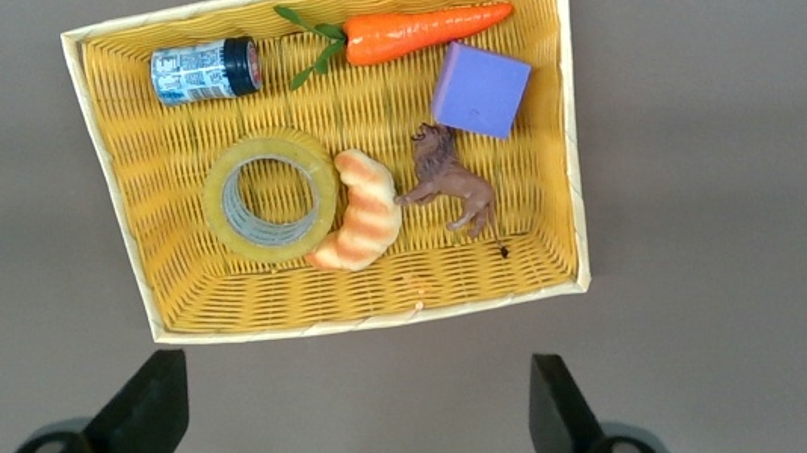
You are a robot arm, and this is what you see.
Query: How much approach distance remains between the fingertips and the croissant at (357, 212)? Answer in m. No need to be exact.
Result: 0.35 m.
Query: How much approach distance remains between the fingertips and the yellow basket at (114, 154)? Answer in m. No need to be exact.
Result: 0.33 m.
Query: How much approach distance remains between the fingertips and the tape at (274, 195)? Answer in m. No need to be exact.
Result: 0.38 m.
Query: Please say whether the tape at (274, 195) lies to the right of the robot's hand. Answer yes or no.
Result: No.
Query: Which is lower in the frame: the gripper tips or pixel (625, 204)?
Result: The gripper tips.
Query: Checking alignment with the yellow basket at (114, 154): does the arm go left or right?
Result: Left.
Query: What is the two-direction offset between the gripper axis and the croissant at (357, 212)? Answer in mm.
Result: Left 25 mm, down 31 mm.
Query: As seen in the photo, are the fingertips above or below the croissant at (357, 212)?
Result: Below.
